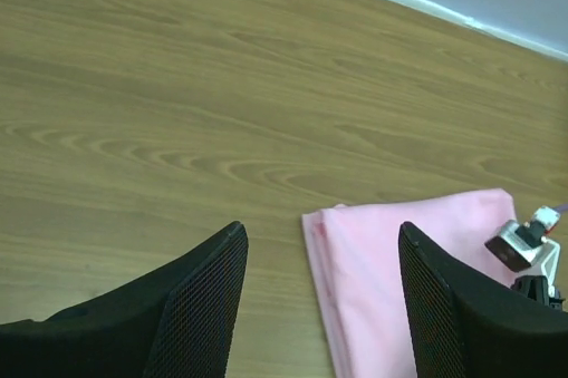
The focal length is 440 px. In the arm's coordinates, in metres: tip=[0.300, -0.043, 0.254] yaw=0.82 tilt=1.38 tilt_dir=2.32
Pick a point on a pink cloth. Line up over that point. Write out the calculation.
Pink cloth: pixel (352, 240)
Where the gripper would land: (227, 337)
Offset right in the picture ~ 0.101 m
Offset up in the picture ~ 0.088 m
Picture right, in the arm's axes = (cos(yaw), sin(yaw)) = (cos(0.82), sin(0.82)) = (0.682, 0.731)
Picture up, in the arm's axes = (-sin(yaw), cos(yaw)) = (-0.731, 0.682)
Move = offset right * picture right + offset up * picture up = 0.101 * (0.682, 0.731) + 0.088 * (-0.731, 0.682) = (0.005, 0.134) m
New position = tip + move = (0.300, -0.043) + (0.005, 0.134) = (0.305, 0.091) m
Distance to move = sqrt(0.005**2 + 0.134**2) = 0.134 m
Lined up to begin with (within 0.02 m)? 0.134 >= 0.02, so no
